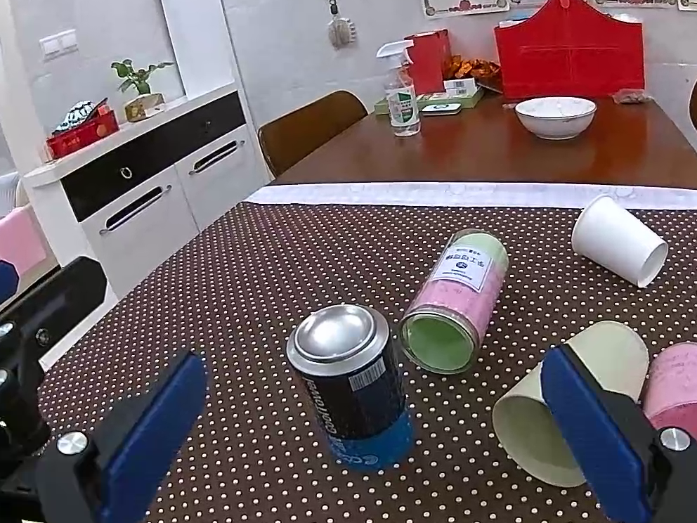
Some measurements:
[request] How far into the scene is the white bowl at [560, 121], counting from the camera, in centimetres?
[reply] 73.8
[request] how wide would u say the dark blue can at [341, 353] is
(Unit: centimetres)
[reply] 5.6
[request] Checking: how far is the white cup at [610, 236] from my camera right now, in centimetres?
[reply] 38.3
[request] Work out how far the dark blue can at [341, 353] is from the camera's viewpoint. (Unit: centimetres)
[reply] 23.8
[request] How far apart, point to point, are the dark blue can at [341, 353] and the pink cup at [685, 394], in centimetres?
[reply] 21.5
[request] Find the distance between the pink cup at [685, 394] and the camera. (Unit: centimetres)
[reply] 20.1
